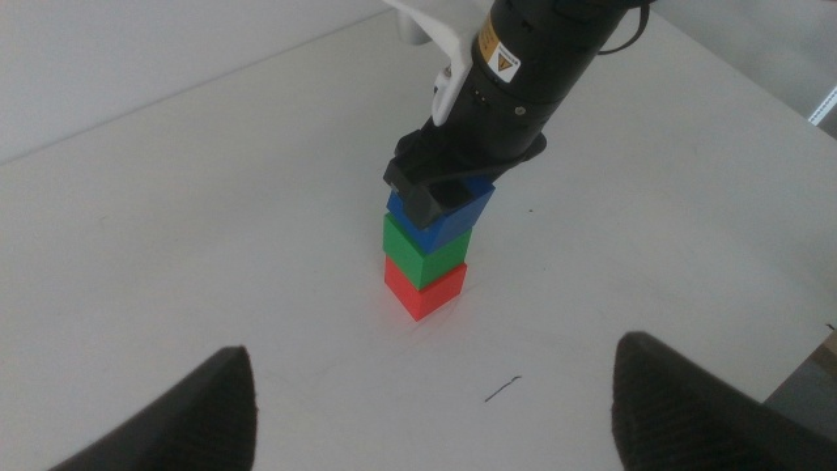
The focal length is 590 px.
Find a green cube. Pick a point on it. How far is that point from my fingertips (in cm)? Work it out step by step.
Where the fingertips would meet: at (443, 380), depth ~ 11.9 cm
Green cube: at (423, 266), depth ~ 45.2 cm
Forward = object depth - fingertip depth = 45.2 - 11.9 = 33.3 cm
Right of the fingertips ~ -0.5 cm
Down from the fingertips ~ -0.7 cm
Total distance = sqrt(forward**2 + right**2 + down**2) = sqrt(33.3**2 + (-0.5)**2 + (-0.7)**2) = 33.3 cm
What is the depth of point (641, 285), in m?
0.559
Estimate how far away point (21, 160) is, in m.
0.609
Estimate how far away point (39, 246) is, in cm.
55.6
